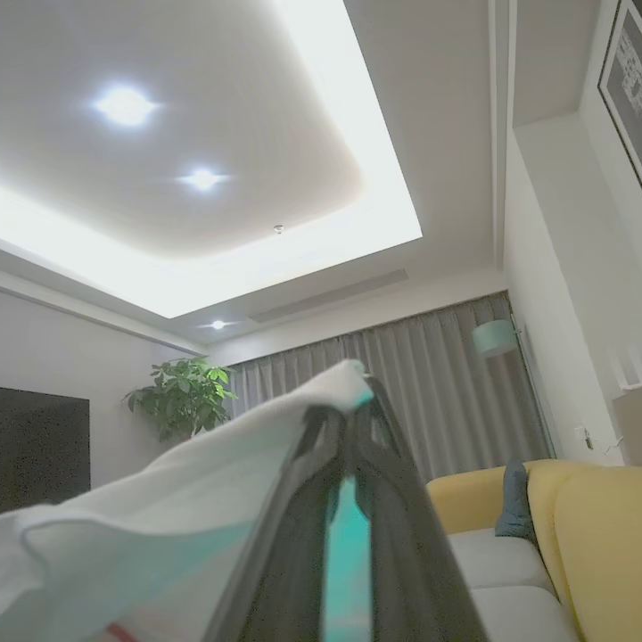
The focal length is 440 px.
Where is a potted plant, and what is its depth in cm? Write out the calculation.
Location: (180, 402)
Endpoints: (133, 411), (224, 386)
Span in pixels = sqrt((224 - 133)^2 + (411 - 386)^2) = 94 px
True span ≈ 73.1 cm
Depth = focal length * true span / span in pixels = 440 * 73.1 / 94 = 342.2 cm
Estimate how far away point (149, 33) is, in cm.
163.8
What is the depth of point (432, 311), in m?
3.872
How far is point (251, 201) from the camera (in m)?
2.678
